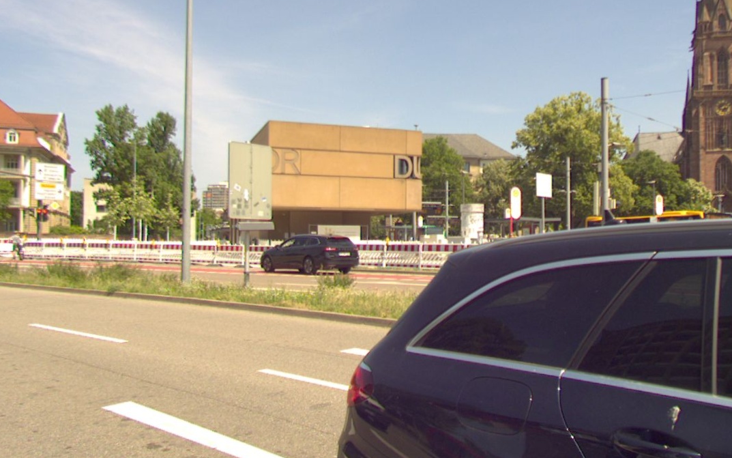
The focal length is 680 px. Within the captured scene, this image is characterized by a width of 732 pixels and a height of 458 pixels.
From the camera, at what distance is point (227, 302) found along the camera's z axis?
1345 cm

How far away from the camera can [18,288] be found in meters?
19.3

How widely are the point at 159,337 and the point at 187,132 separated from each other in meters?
7.72

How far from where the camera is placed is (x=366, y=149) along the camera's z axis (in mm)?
39652

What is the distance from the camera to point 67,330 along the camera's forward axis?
35.8ft

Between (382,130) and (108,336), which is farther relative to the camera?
(382,130)

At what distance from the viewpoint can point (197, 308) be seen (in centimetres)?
1352

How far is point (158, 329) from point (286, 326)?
2.01 metres

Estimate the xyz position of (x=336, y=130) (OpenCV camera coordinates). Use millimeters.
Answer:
(-1704, -5514, 39198)

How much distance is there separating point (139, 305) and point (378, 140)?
87.5 feet

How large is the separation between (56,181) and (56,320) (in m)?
38.3

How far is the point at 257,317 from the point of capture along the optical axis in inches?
464

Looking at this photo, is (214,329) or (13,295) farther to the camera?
(13,295)

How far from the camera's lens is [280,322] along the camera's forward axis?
440 inches

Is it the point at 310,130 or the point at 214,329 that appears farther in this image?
the point at 310,130

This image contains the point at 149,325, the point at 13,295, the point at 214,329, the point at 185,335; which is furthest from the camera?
the point at 13,295

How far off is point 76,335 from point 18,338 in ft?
2.54

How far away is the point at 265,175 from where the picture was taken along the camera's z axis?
15476 mm

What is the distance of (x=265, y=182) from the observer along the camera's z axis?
15506mm

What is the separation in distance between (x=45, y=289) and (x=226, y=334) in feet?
34.4

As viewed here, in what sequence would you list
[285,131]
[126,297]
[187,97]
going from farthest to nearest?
[285,131] → [187,97] → [126,297]

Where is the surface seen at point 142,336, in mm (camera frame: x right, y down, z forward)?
(-3212, 1502, 10161)

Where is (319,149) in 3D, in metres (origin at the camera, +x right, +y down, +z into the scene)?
(-2.62, -4.41, 38.85)
